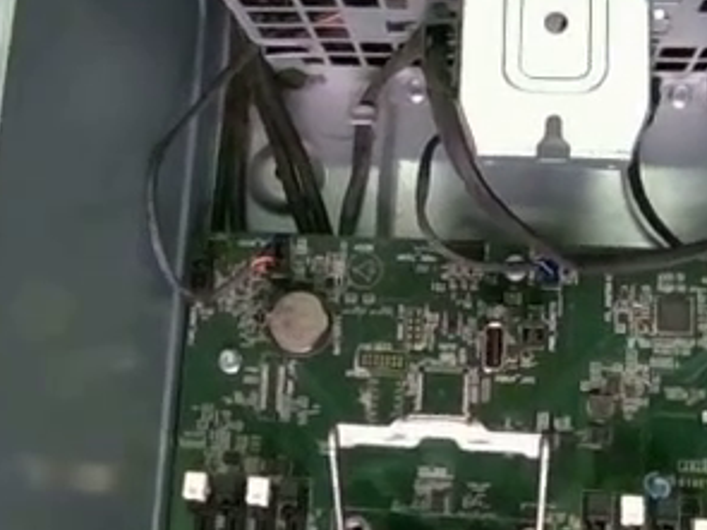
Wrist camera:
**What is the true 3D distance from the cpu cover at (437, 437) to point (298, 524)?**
The direct distance between the cpu cover at (437, 437) and point (298, 524) works out to 0.053 m.

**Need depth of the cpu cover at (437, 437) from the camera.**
The cpu cover at (437, 437) is at a depth of 0.309 m.

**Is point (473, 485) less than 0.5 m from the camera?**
Yes.

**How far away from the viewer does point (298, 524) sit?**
From the viewpoint of this photo, point (298, 524) is 0.311 m away.

